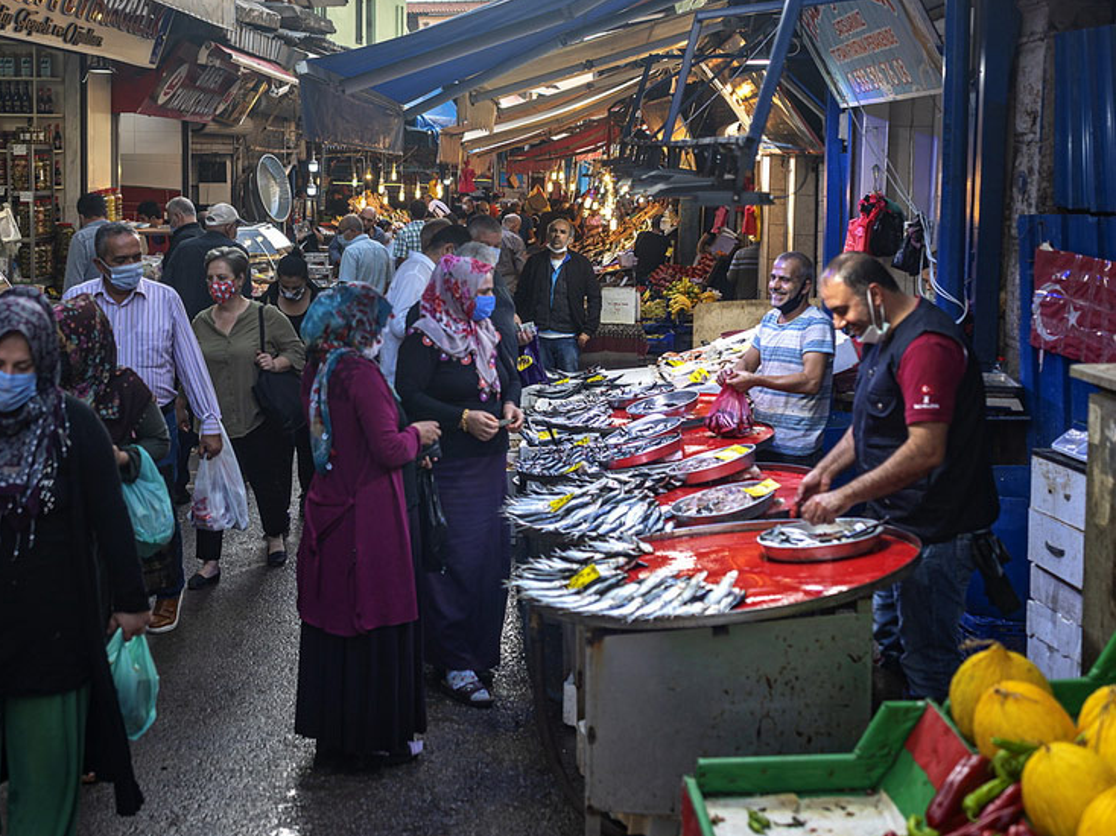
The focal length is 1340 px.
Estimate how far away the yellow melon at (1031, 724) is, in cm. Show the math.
Edge pixels: (972, 721), (1074, 722)
Real size: about 22.2 cm
Size in pixels = sqrt((1074 - 972)^2 + (722 - 721)^2) = 102 px
Depth = focal length * real size / size in pixels = 1340 * 22.2 / 102 = 291.6 cm
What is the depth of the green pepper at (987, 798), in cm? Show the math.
Edge pixels: (965, 816), (1007, 779)
Real size: about 11.4 cm
Size in pixels = sqrt((1007 - 965)^2 + (816 - 779)^2) = 56 px
Depth = focal length * real size / size in pixels = 1340 * 11.4 / 56 = 272.8 cm
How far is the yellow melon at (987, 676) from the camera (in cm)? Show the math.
Edge pixels: (955, 724), (1038, 668)
Real size: about 23.5 cm
Size in pixels = sqrt((1038 - 955)^2 + (724 - 668)^2) = 100 px
Depth = focal length * real size / size in pixels = 1340 * 23.5 / 100 = 314.9 cm
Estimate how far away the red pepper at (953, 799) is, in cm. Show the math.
Edge pixels: (982, 755), (935, 830)
Real size: about 18.5 cm
Size in pixels = sqrt((982 - 935)^2 + (830 - 755)^2) = 89 px
Depth = focal length * real size / size in pixels = 1340 * 18.5 / 89 = 278.5 cm
